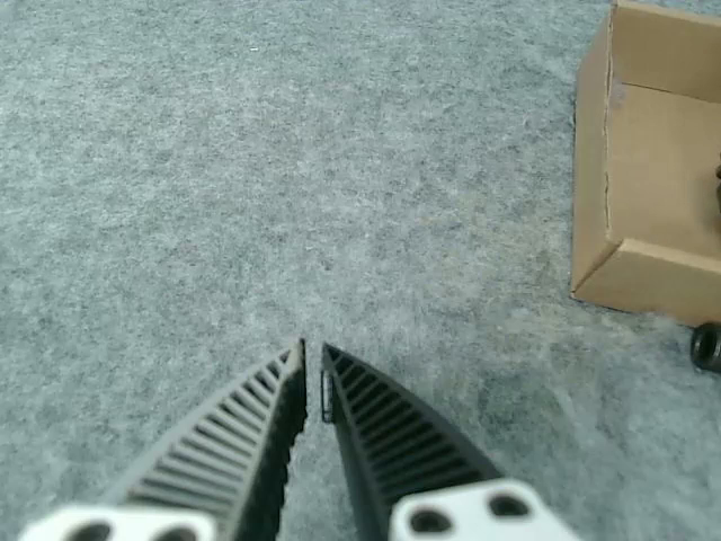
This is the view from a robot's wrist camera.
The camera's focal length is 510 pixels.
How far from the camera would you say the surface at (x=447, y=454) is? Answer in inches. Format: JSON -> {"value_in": 3.6}
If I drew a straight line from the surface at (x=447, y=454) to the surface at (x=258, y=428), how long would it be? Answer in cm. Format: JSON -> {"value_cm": 3.7}
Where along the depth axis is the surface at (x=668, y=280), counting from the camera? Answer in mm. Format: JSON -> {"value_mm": 198}
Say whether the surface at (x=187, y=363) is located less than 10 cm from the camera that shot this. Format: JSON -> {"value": false}
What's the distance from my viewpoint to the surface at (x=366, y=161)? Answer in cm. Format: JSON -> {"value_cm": 26.0}
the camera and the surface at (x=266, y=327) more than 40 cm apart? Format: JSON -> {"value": false}
